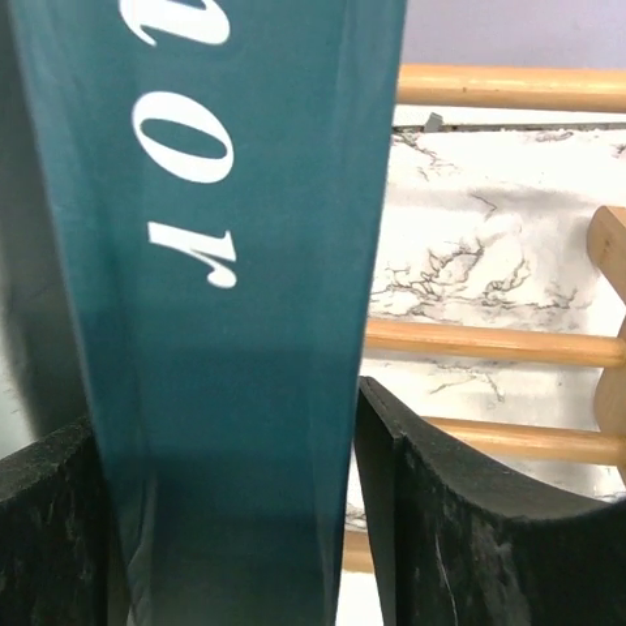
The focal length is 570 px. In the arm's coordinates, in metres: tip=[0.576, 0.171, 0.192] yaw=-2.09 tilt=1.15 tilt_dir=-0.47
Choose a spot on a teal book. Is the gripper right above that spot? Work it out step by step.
Teal book: pixel (230, 261)
Spot straight below the gripper: (252, 386)
Error right in the picture ≈ 0.008 m (measured parallel to the ground, though from here the point appears left of the landing spot)
Error up in the picture ≈ 0.006 m
Picture right, in the arm's axes = (cos(yaw), sin(yaw)) = (cos(-2.09), sin(-2.09)) = (-0.496, -0.868)
Picture up, in the arm's axes = (-sin(yaw), cos(yaw)) = (0.868, -0.496)
Move = error right * picture right + error up * picture up = 0.008 * (-0.496, -0.868) + 0.006 * (0.868, -0.496) = (0.001, -0.010) m
Goal = tip + move = (0.576, 0.171) + (0.001, -0.010) = (0.577, 0.161) m
Length of the move = sqrt(0.001^2 + (-0.010)^2) = 0.010 m
Lined up (within 0.02 m)? 0.010 < 0.02, so yes
